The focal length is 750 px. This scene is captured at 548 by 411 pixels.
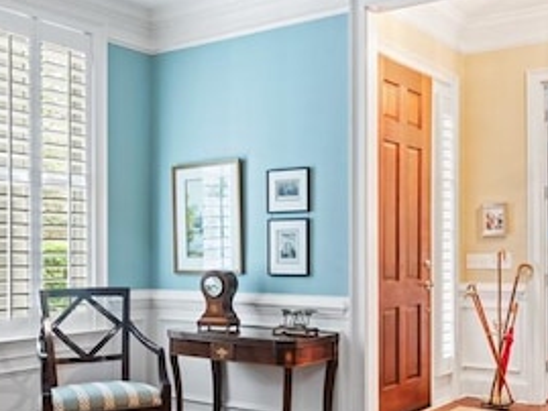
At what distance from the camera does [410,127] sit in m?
5.53

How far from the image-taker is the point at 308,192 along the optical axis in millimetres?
4494

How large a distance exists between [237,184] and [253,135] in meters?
0.33

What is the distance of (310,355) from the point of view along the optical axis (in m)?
4.08

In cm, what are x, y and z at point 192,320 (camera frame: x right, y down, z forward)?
(-54, 77, 493)

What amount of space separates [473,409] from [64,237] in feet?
11.0

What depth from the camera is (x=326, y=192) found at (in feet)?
14.5

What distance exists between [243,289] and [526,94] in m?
2.95

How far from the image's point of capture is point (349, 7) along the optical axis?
4.40 m

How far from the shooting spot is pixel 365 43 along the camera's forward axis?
4343 mm

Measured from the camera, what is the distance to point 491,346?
596 centimetres

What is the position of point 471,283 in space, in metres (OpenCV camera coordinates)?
(1.67, 0.67, 6.23)

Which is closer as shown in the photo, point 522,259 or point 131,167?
point 131,167

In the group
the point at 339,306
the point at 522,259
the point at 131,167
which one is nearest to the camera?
the point at 339,306

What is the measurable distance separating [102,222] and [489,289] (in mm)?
3232

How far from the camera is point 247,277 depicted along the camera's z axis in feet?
15.6

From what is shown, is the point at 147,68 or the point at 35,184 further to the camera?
the point at 147,68

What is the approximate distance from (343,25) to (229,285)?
1.67 meters

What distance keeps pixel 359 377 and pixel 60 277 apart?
193 cm

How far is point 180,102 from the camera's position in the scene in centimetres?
516

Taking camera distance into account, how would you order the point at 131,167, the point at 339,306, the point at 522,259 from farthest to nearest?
the point at 522,259 → the point at 131,167 → the point at 339,306

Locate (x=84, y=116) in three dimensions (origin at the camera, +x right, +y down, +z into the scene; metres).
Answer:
(-1.20, -0.55, 4.81)
